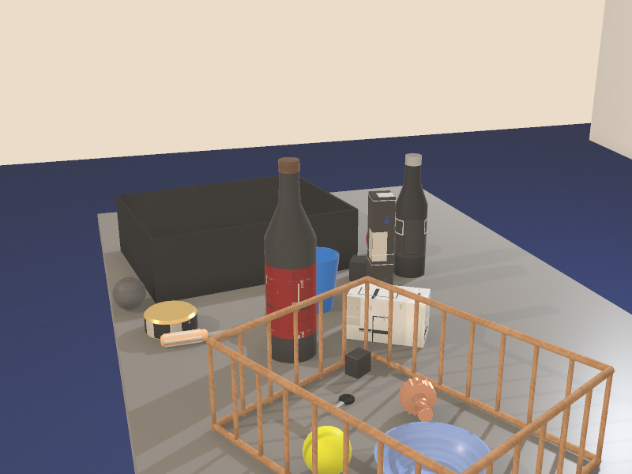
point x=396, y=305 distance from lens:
116.1 cm
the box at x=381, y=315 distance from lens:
117.4 cm
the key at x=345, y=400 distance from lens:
102.5 cm
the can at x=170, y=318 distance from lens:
119.5 cm
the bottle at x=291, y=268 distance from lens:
108.0 cm
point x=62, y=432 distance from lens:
229.5 cm
